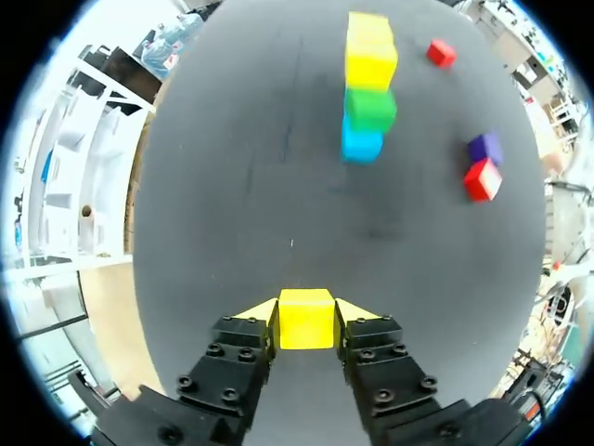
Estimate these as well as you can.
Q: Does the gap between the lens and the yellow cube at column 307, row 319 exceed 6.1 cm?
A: Yes
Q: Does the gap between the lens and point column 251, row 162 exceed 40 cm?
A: No
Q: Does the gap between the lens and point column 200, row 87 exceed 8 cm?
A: Yes
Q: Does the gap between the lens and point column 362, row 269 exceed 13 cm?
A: Yes
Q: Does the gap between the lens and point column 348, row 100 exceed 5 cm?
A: Yes
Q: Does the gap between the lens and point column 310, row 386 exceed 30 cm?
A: No
